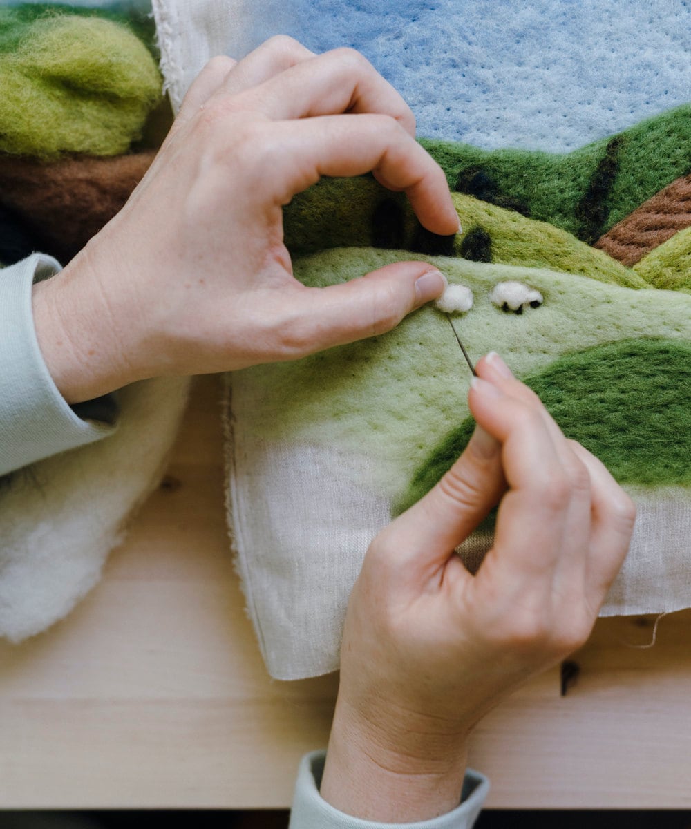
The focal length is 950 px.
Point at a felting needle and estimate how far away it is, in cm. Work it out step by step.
Pixel: (461, 345)
Endpoints: (447, 313), (476, 376)
Size in the image = sqrt((476 - 447)^2 + (376 - 313)^2) = 69 px
Real size: about 2.2 cm
Depth = focal length * real size / size in the image = 950 * 2.2 / 69 = 30.3 cm
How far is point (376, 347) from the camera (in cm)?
30.7
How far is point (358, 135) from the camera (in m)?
0.28
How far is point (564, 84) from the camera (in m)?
0.30
